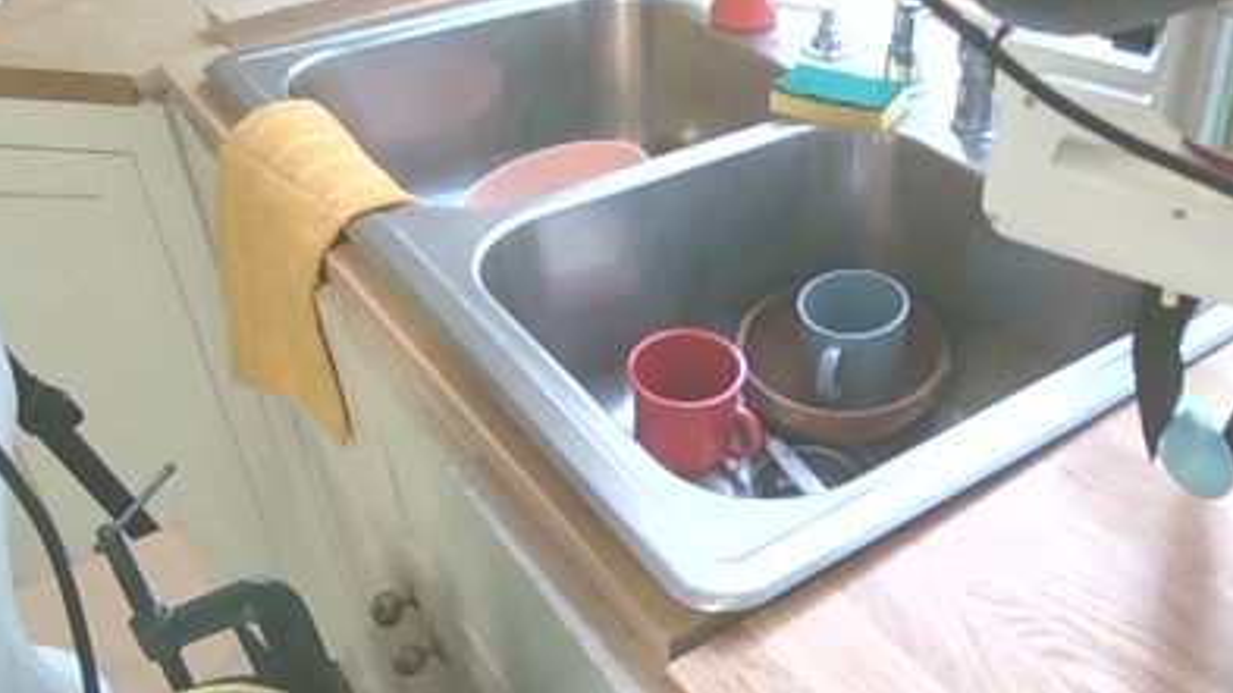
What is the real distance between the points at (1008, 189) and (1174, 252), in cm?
6.7
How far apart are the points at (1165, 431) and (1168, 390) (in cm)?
2.2
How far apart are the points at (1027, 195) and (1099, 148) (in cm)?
3.7
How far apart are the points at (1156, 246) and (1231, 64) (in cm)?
9.6
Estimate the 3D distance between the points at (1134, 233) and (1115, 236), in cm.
0.8
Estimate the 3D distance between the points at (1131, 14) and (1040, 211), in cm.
15.8
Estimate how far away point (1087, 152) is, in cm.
45.0
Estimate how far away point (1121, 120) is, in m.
0.432
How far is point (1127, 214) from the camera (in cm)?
45.3
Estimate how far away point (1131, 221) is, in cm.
45.4
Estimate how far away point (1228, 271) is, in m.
0.443
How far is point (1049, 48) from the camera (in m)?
0.443
